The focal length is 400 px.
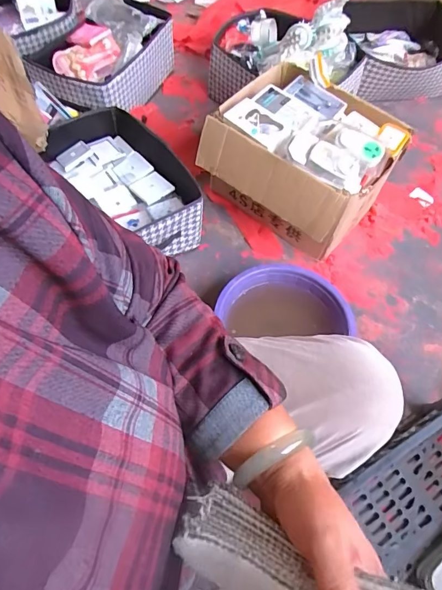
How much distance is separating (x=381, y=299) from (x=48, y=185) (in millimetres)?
951

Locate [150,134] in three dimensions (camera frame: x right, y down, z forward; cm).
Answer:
(-18.3, -41.8, 103.9)

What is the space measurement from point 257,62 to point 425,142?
0.61 metres

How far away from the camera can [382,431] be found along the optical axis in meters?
0.42

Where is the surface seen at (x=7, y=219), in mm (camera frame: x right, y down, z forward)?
(-99, -35, 186)

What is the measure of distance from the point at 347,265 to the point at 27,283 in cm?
96.8

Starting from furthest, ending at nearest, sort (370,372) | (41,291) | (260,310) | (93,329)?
(260,310) → (370,372) → (93,329) → (41,291)

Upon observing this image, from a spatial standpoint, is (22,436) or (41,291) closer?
(22,436)

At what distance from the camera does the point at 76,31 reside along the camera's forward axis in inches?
51.41

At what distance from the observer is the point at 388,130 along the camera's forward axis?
915 mm

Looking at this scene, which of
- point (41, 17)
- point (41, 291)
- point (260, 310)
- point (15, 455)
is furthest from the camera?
point (41, 17)

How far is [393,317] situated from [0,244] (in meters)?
0.96

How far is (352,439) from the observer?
42.2 cm

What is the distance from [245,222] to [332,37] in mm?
583

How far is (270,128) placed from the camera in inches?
35.48

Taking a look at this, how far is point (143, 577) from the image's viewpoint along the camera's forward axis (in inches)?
9.64

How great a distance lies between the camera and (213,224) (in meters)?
1.11

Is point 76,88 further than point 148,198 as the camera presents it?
Yes

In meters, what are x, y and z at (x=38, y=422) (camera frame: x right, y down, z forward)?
(-0.089, 0.062, 0.197)

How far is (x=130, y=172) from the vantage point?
3.591ft

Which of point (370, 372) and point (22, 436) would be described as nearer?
point (22, 436)

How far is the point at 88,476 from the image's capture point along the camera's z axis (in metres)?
0.22

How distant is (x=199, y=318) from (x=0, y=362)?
0.621 ft
